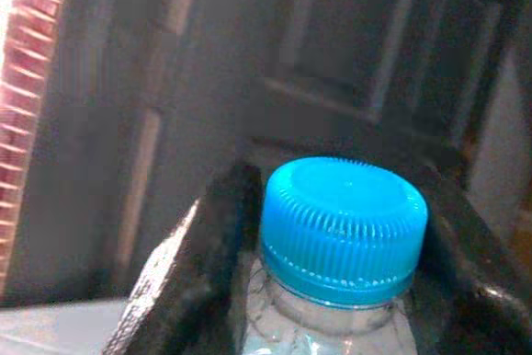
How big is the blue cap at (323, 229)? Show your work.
Real size ~ 2.9 cm
Edges: (262, 220), (421, 245)
Size in the image = sqrt((421 - 262)**2 + (245 - 220)**2) = 161 px
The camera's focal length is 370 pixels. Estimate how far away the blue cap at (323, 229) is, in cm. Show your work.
Depth = focal length * real size / size in the image = 370 * 2.9 / 161 = 6.7 cm
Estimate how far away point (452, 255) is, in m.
0.06
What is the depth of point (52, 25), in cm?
36.8
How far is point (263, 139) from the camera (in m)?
0.53
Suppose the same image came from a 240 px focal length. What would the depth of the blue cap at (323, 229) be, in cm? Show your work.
Depth = focal length * real size / size in the image = 240 * 2.9 / 161 = 4.3 cm
